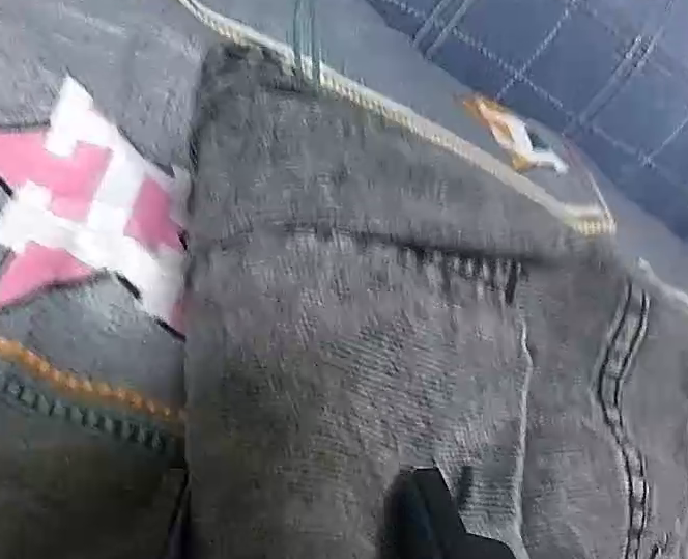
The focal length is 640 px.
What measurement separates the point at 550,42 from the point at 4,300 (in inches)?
17.07

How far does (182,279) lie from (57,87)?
84 mm

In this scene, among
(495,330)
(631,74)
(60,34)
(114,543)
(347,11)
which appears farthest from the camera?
(631,74)

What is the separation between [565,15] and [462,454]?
1.357ft

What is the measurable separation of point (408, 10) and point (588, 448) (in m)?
0.362

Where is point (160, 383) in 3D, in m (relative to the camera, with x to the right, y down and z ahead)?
(-0.046, 0.026, 0.154)

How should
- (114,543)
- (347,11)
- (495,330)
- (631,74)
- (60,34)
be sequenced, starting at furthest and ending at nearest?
1. (631,74)
2. (347,11)
3. (60,34)
4. (495,330)
5. (114,543)

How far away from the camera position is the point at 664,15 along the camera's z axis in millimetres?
440

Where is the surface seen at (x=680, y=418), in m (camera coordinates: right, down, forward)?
(0.108, 0.042, 0.179)

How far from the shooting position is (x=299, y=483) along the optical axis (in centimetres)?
10.7

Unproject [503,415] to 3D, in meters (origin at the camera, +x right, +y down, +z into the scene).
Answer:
(0.036, 0.030, 0.137)

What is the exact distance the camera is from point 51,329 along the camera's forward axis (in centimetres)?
14.5

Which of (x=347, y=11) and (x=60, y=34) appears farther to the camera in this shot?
(x=347, y=11)

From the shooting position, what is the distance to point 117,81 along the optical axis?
0.687 feet

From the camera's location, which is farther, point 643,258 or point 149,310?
point 643,258

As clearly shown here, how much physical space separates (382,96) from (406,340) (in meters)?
0.212

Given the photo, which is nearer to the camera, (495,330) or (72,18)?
(495,330)

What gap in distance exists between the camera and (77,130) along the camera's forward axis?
18.6cm

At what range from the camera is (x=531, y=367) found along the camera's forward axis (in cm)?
14.9

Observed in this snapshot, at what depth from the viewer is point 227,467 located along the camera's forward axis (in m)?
0.110

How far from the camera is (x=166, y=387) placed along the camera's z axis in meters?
0.154

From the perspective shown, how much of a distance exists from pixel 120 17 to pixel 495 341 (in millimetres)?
195

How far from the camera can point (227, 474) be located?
0.358ft
